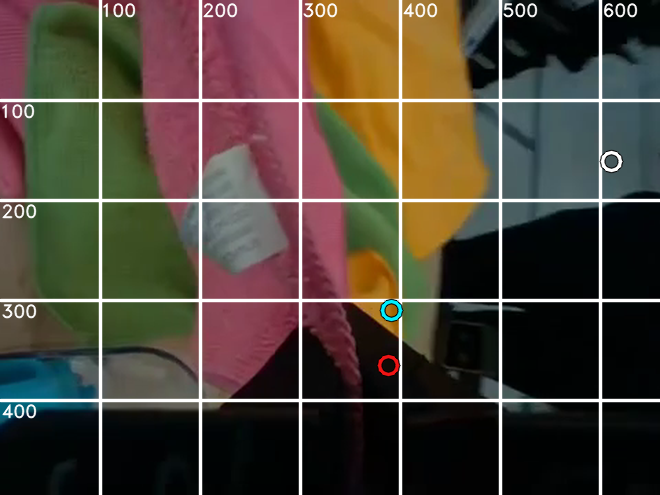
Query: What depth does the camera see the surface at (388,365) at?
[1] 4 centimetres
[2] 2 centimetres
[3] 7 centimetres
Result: [3]
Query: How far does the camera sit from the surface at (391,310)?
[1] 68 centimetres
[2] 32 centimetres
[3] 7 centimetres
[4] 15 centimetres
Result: [2]
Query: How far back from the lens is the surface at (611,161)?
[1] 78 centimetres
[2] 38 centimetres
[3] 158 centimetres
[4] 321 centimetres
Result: [4]
